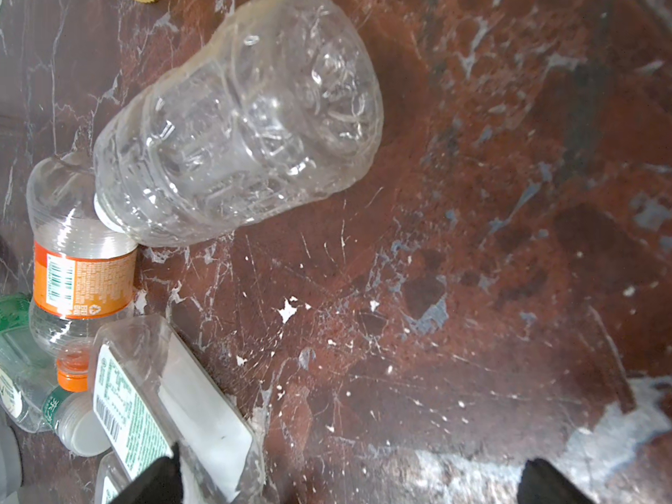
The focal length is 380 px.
tool tip to the orange-labelled bottle at (80, 278) along axis: 5.8 inches.
the orange-labelled bottle at (80, 278) lateral offset: 6.3 inches left.
